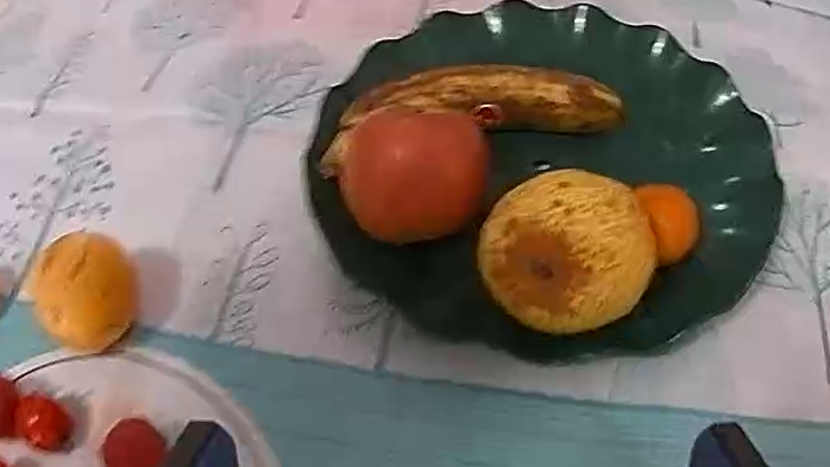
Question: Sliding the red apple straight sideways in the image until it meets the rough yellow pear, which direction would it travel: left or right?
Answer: Right

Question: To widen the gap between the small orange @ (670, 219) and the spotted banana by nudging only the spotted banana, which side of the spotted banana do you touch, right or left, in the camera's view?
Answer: Right

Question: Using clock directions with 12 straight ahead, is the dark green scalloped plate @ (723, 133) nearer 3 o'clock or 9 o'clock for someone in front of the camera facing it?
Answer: 9 o'clock

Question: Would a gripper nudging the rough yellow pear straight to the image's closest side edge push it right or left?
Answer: Right

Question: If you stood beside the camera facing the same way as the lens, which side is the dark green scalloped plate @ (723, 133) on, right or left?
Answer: Right

